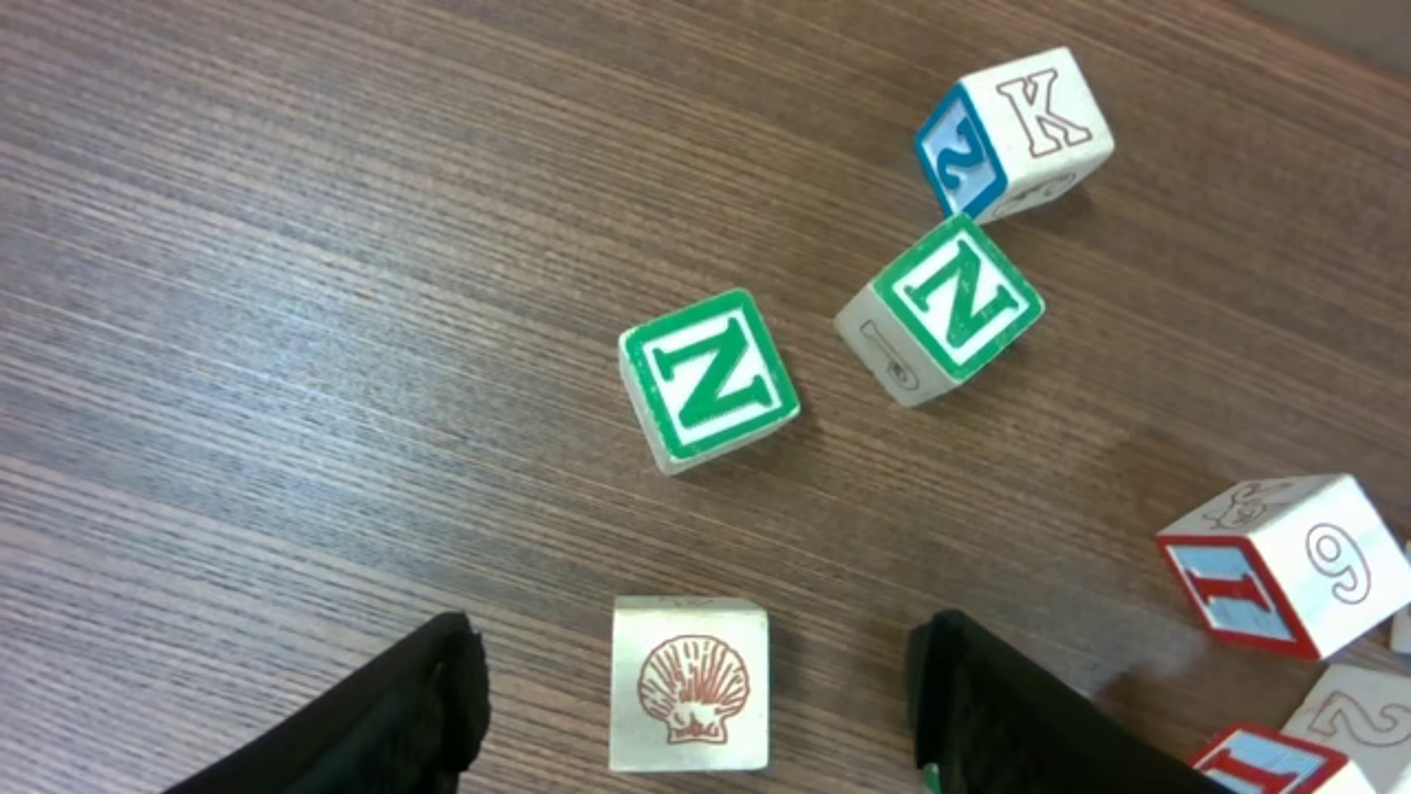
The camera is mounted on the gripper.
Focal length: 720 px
Which direction would be a mistaken instruction for sliding from the green-lettered cube at 713,395 over to the pale wooden cube at 1286,561 in this image, left or right?
Answer:
Left.
Which direction, right or left from the camera's perspective, does the green-lettered cube at 713,395 travel if someone pushes it directly away from the pale wooden cube at 1286,561?
Answer:
Left.
If the robot collected items in top-down order as shown in the photo, which of the green-lettered cube at 713,395 or the pale wooden cube at 1286,561 would be collected earlier?
Answer:
The green-lettered cube.
